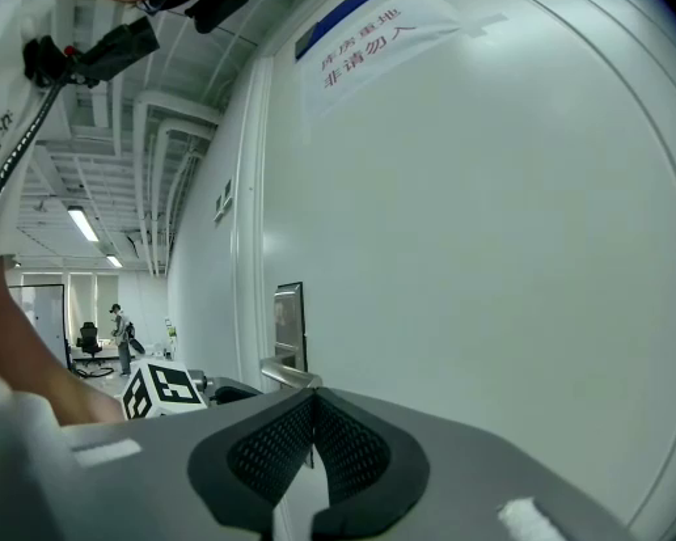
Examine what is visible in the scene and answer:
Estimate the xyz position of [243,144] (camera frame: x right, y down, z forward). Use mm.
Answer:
(-256, -362, 476)

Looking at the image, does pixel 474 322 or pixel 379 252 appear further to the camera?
pixel 379 252

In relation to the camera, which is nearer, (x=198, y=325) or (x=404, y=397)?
(x=404, y=397)

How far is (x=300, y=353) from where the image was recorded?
285 millimetres

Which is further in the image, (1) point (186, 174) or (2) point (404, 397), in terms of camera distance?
(1) point (186, 174)

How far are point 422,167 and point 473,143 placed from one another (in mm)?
55

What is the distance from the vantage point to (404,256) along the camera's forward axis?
199mm

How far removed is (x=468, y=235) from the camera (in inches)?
6.28

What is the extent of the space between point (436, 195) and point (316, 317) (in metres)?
0.212

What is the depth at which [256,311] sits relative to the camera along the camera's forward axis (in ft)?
1.261

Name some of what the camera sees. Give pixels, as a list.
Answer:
- paper notice [372, 33]

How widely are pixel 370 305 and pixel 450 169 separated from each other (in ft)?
0.529

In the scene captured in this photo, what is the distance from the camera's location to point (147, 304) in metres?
3.002

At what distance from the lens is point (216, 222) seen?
67.1cm

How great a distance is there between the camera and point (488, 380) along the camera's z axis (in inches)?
5.23

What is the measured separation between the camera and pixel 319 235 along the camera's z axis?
284 mm

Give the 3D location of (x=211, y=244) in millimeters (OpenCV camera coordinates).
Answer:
(-510, -117, 711)

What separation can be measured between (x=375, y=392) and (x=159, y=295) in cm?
488.6
